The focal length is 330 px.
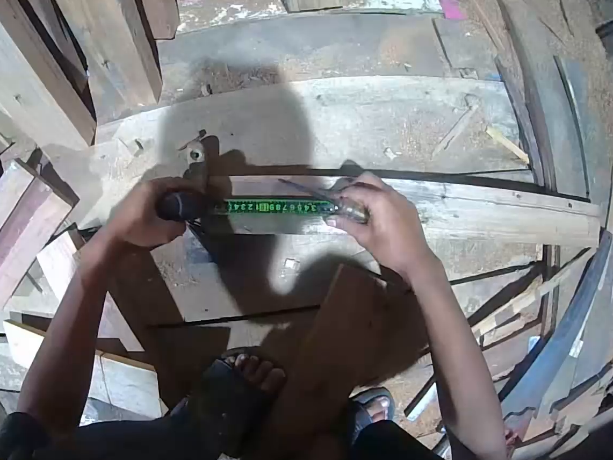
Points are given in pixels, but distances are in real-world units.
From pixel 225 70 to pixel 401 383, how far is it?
2.115ft

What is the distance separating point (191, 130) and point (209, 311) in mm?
302

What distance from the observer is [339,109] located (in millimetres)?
519

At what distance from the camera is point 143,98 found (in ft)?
1.508

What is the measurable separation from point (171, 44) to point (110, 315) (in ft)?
1.568

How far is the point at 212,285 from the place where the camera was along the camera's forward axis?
0.523m

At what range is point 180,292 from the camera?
0.511m

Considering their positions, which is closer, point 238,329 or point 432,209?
point 432,209

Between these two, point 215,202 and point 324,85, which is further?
point 324,85

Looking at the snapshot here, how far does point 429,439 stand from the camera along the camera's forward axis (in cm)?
56.2

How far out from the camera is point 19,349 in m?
0.435

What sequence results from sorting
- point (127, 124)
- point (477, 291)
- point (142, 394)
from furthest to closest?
point (477, 291)
point (127, 124)
point (142, 394)

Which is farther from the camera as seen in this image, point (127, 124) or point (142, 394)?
point (127, 124)

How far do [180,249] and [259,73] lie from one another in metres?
0.320

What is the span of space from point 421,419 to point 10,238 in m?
0.880

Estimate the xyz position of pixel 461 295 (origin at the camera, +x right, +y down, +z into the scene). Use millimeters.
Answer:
(295, 113, 563)

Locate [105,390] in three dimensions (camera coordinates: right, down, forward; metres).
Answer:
(-0.330, 0.275, 0.436)

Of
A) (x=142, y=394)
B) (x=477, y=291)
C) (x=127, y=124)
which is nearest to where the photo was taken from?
(x=142, y=394)

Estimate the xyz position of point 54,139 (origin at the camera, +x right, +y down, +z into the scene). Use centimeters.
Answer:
(-39.3, -15.8, 40.4)

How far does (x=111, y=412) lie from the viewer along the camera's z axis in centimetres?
51.3

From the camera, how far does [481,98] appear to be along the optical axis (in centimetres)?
53.2

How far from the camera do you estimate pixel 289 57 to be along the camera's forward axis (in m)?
0.503

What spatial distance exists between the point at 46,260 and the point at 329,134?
0.525 m
